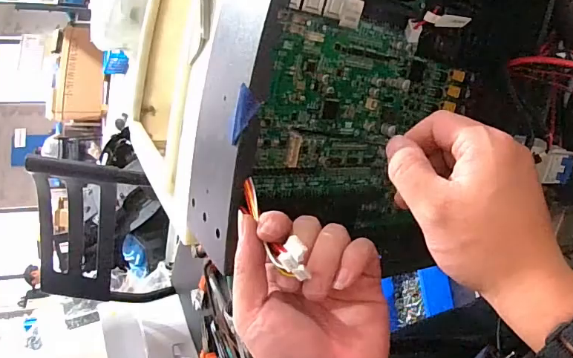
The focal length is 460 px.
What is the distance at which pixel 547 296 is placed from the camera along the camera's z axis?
6.83 inches

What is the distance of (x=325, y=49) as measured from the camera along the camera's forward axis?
1.035ft

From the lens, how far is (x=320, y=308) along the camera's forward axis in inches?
10.34

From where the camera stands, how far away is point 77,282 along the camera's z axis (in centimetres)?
88.9

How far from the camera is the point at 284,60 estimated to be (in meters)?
0.301

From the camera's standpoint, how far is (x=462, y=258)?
198 millimetres

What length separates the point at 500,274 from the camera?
19.0 cm

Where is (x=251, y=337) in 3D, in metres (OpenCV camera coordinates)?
(-0.023, 0.083, 0.239)

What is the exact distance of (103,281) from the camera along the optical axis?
903mm

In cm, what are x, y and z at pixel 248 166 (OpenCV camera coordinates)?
(-2.4, -0.7, 27.9)

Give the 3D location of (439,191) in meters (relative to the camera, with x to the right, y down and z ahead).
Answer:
(0.071, 0.006, 0.206)

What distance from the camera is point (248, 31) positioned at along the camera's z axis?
0.262 m
